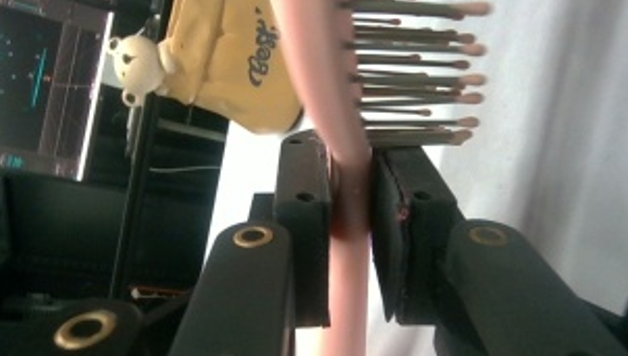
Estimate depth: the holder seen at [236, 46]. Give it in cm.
The range from the camera to the holder seen at [236, 46] is 23.8 centimeters.
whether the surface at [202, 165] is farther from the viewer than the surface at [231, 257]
Yes
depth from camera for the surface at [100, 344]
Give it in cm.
In this image, the depth of the surface at [100, 344] is roughly 5.9 centimeters.
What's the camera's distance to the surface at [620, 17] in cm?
The z-distance from the camera to the surface at [620, 17] is 9.8 centimeters.
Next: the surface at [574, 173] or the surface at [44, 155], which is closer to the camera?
Of the surface at [574, 173] and the surface at [44, 155], the one in front from the camera's view is the surface at [574, 173].
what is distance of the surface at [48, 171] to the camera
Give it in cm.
The camera is separated from the surface at [48, 171] by 150.7 centimeters.
